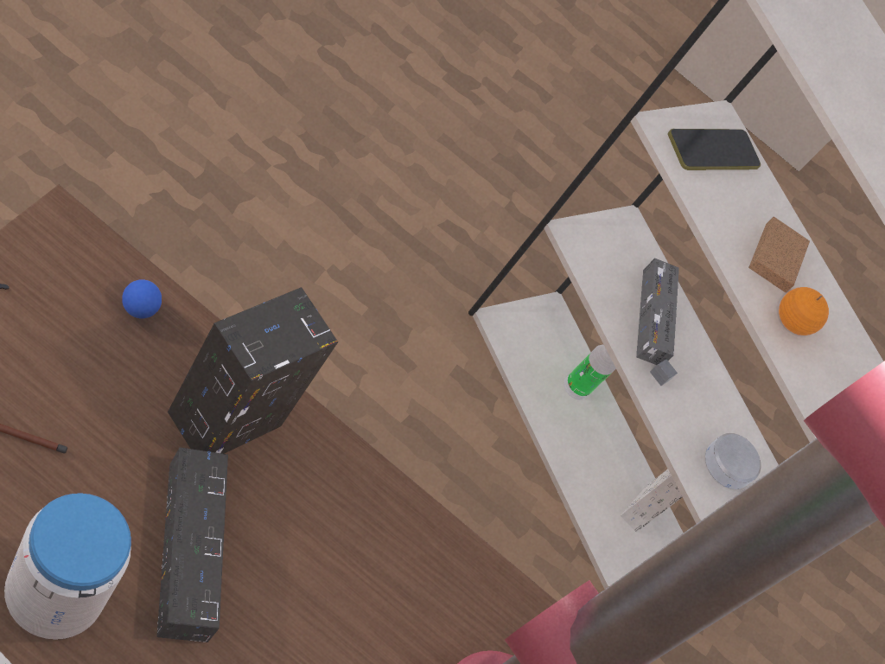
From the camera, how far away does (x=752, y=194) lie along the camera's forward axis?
209.3 cm

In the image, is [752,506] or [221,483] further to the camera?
[221,483]

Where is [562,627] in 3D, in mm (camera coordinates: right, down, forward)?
(101, 248, 1168)

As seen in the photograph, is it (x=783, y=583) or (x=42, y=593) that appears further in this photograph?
(x=783, y=583)

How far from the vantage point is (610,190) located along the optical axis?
2.852 metres

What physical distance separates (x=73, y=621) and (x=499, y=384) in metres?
1.371

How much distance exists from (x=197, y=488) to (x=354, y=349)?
43.19 inches

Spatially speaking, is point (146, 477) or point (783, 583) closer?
point (146, 477)

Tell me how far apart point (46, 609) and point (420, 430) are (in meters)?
1.240

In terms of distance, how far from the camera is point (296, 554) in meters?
1.369

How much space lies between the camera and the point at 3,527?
126.7cm

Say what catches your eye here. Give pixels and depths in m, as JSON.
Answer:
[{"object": "ball", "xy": [142, 298], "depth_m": 1.401}]

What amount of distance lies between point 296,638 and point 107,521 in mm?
250

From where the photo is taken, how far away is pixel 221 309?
233.8 centimetres

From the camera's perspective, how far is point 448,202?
266.0 centimetres

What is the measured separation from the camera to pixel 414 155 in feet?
8.812

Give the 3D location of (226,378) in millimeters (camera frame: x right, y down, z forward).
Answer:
(-198, 42, 1270)

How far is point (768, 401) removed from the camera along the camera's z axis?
2.731 meters
